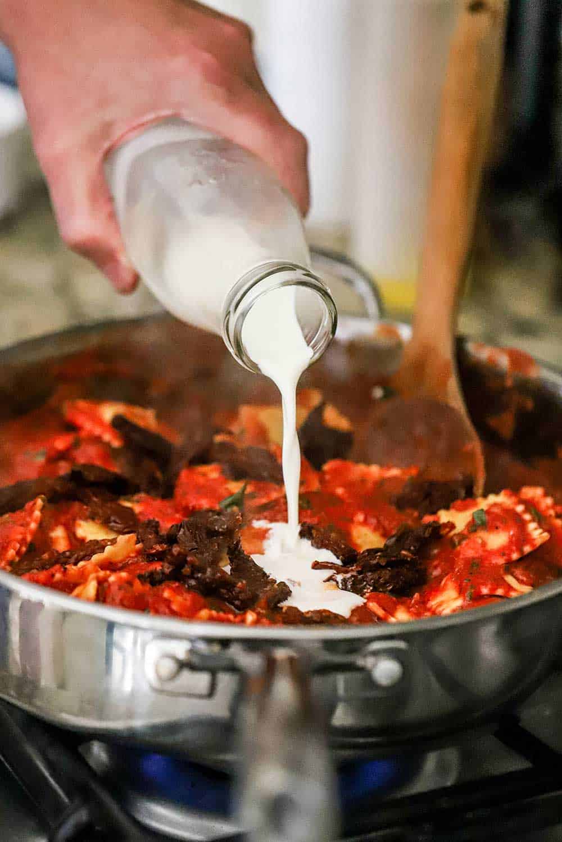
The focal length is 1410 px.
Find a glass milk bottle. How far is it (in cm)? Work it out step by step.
Pixel: (217, 238)
Opposite edges: (131, 140), (318, 355)
Size in pixels = √((318 − 131)² + (355 − 140)²) = 285 px
Actual size ≈ 11.4 cm
Distance = focal length × actual size / size in pixels = 1410 × 11.4 / 285 = 56.4 cm
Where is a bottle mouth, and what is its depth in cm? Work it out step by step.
Pixel: (306, 306)
Opposite edges: (222, 311), (334, 303)
Size in pixels = √((334 − 222)² + (311 − 303)²) = 112 px
Actual size ≈ 4.1 cm
Distance = focal length × actual size / size in pixels = 1410 × 4.1 / 112 = 51.6 cm
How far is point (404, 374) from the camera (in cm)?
67.6
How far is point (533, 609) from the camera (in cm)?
45.1
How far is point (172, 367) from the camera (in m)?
0.696
